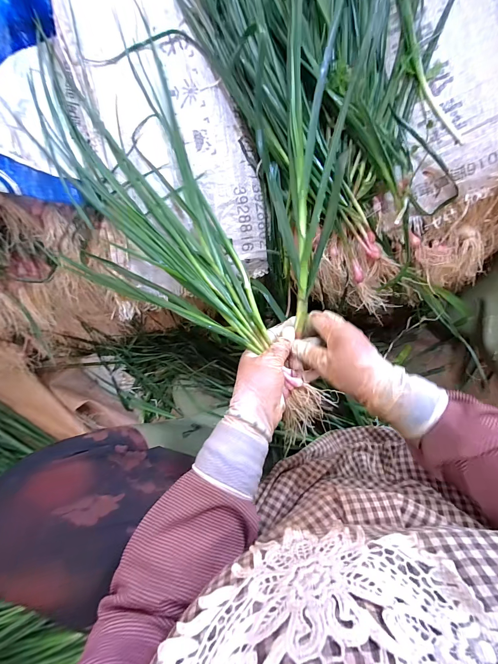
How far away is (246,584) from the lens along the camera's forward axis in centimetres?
18.7

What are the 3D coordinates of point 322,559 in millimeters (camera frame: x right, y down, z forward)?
(45, 138, 188)

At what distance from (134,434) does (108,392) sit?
1.166 ft

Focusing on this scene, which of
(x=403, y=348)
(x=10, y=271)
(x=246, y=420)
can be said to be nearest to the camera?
(x=246, y=420)

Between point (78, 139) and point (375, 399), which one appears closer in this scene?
point (375, 399)

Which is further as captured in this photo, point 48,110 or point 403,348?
point 403,348

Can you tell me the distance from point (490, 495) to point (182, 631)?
0.262 meters

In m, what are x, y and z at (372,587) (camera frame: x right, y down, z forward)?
(0.064, 0.133, 0.161)

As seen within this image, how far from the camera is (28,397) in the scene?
0.669 m

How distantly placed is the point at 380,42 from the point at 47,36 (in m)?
0.435

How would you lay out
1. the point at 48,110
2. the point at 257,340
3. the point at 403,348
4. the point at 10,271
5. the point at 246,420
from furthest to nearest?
the point at 403,348 → the point at 10,271 → the point at 48,110 → the point at 257,340 → the point at 246,420

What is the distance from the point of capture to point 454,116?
1.222ft

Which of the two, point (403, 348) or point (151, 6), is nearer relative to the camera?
point (151, 6)

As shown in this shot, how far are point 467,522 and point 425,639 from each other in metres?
0.180

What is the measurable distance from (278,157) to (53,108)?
296 millimetres

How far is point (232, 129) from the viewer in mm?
435

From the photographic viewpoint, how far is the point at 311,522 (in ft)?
0.883

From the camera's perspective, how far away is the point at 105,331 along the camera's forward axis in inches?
24.57

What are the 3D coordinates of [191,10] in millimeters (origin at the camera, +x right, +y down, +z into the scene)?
(-78, -434, 417)

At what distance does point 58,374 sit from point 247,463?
1.848 ft

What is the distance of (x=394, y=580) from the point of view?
0.165 metres

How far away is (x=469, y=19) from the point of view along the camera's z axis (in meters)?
0.369

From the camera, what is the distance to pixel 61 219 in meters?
0.401
